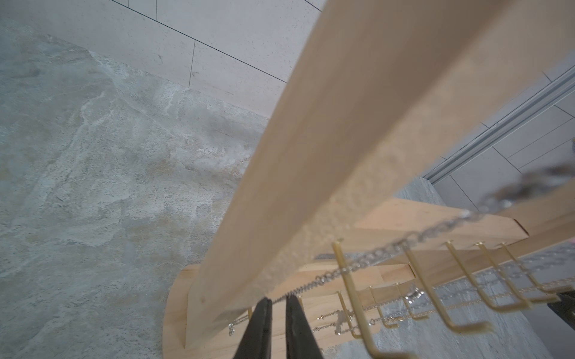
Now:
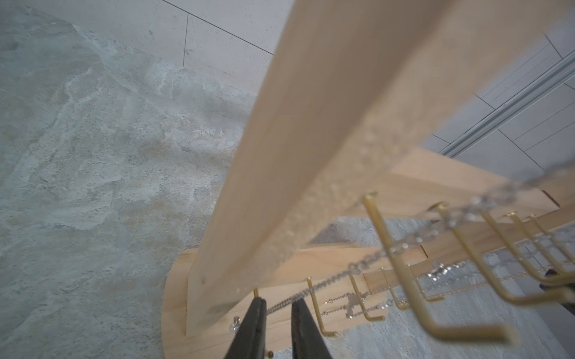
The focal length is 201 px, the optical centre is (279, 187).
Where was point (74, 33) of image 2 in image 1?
[90, 59]
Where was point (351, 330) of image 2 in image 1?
[343, 345]
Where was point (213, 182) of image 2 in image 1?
[214, 199]
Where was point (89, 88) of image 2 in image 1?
[102, 111]
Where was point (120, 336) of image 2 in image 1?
[125, 347]
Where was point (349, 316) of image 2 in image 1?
[337, 333]
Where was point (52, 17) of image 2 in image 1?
[71, 44]
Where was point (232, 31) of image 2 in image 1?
[235, 55]
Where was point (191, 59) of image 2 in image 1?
[197, 80]
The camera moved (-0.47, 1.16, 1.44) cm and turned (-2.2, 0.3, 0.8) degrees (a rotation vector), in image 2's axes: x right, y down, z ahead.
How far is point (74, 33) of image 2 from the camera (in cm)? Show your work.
Match in image 1: (90, 59)
Lens distortion: small, but non-square pixels can throw off triangulation
Depth ≈ 26.9 cm
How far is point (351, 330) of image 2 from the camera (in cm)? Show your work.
Match in image 1: (343, 345)
Lens distortion: small, but non-square pixels can throw off triangulation
Depth ≈ 21.4 cm
